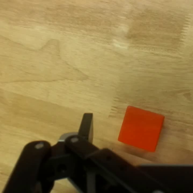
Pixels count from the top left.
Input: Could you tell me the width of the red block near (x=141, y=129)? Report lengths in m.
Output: 0.033 m
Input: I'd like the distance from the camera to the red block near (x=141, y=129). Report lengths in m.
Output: 0.166 m
